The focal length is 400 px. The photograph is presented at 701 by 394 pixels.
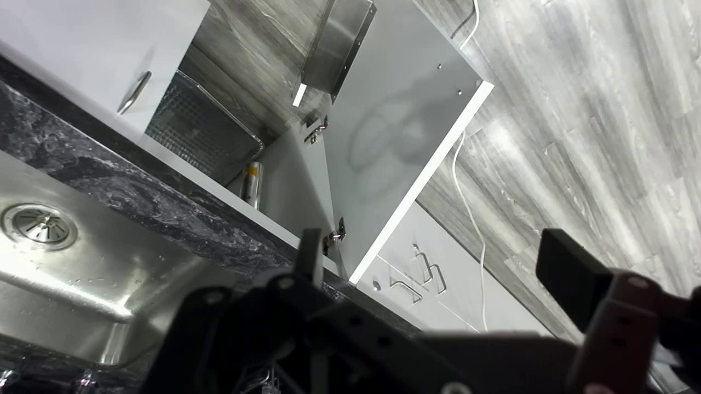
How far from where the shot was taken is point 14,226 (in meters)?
0.724

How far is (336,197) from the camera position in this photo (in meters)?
0.969

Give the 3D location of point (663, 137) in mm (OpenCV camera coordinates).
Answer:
(1323, -260, 1718)

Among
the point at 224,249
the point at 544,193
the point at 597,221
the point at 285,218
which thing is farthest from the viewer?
the point at 597,221

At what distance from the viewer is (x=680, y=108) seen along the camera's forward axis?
1.633m

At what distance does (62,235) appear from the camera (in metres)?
0.757

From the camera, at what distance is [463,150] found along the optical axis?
1.637m

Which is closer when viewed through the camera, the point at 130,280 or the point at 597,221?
the point at 130,280

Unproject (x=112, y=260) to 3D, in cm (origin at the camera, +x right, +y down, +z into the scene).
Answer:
(-48.8, 12.6, 81.5)

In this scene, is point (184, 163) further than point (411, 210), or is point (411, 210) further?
point (411, 210)

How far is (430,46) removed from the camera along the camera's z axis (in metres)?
0.723

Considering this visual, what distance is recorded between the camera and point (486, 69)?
4.671 ft

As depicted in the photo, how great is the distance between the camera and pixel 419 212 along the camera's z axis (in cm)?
159.6

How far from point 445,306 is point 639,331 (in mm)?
1121

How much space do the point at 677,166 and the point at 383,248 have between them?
1.619m

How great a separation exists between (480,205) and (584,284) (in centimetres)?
178.6

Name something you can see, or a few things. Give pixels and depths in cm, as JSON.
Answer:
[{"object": "hinges", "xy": [316, 130], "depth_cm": 125.4}]

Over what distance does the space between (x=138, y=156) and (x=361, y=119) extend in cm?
54.6
